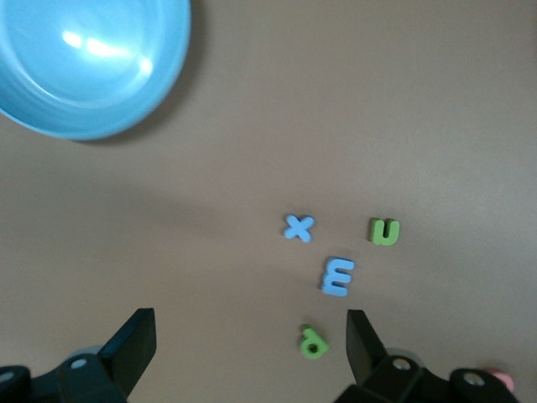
the blue plate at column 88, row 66 side-to-side offset from the gripper axis: left by 0.147 m
the blue plate approach depth from the jaw tips: 0.128 m
Own-frame vertical fingertip shift toward the blue plate: up
